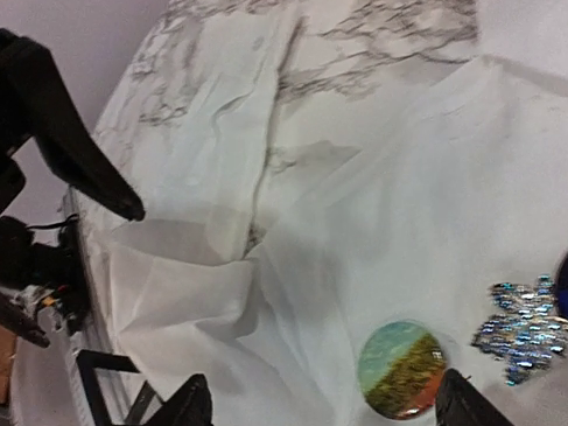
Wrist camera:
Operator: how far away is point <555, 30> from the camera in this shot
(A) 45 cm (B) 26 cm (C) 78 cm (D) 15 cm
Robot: (D) 15 cm
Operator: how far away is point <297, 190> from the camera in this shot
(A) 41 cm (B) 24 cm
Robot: (B) 24 cm
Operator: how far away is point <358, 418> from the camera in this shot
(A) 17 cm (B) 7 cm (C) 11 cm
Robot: (A) 17 cm
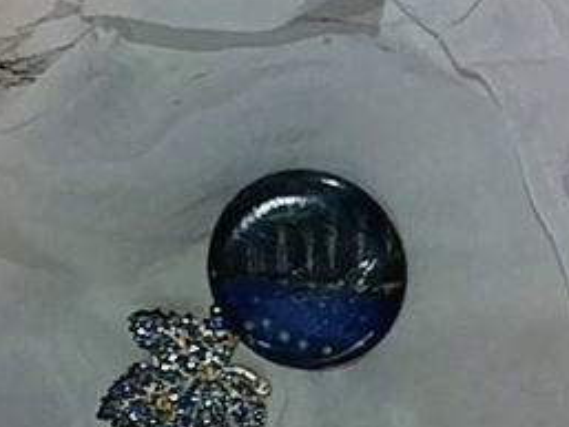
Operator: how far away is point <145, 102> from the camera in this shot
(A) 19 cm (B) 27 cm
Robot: (A) 19 cm
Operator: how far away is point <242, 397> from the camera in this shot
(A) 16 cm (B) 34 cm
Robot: (A) 16 cm
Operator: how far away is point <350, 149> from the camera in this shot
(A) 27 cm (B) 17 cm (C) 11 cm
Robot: (B) 17 cm
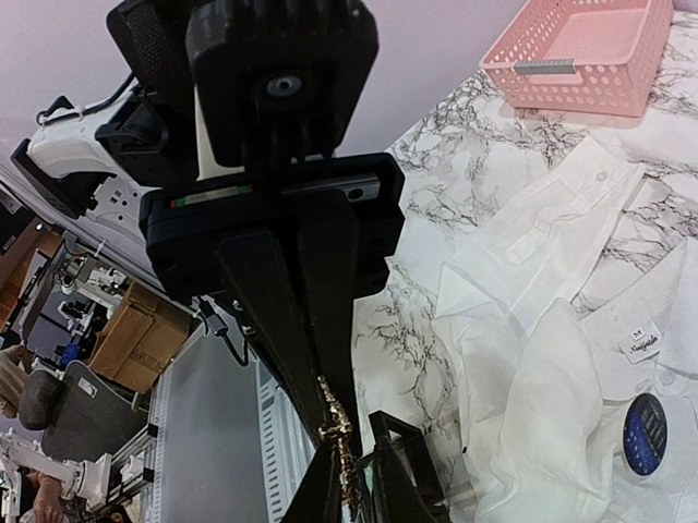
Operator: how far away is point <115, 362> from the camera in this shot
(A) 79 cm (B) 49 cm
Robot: (A) 79 cm
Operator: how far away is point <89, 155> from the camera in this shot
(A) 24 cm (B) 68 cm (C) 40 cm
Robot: (A) 24 cm
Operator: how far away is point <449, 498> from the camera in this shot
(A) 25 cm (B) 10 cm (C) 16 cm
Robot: (A) 25 cm
